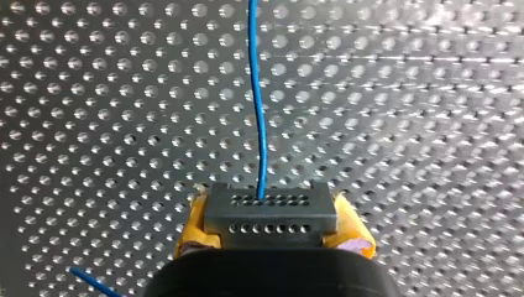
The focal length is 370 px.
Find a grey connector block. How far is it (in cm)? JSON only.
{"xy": [268, 209], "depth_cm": 11.8}
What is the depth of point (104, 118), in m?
0.31
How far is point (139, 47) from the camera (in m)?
0.28
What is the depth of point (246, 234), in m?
0.12
